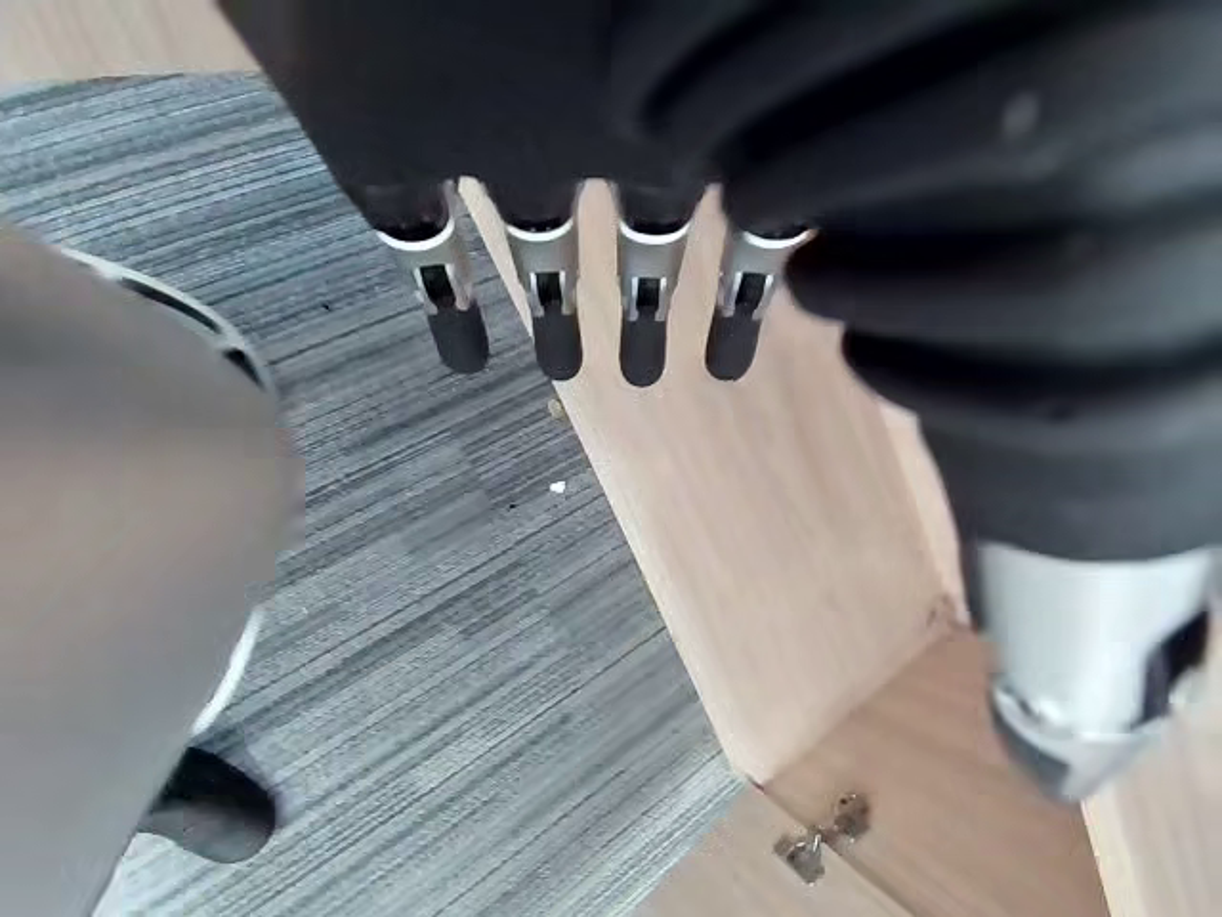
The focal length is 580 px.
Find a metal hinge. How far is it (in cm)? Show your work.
Position in the image: (799, 851)
Edges: (790, 867), (862, 796)
Span in the image = sqrt((862 - 790)^2 + (867 - 796)^2) = 101 px
Actual span: about 10.1 cm
Distance = focal length * actual span / span in the image = 580 * 10.1 / 101 = 58.0 cm
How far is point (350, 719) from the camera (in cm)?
55.0
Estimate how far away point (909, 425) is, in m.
0.69
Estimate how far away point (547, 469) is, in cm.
62.5
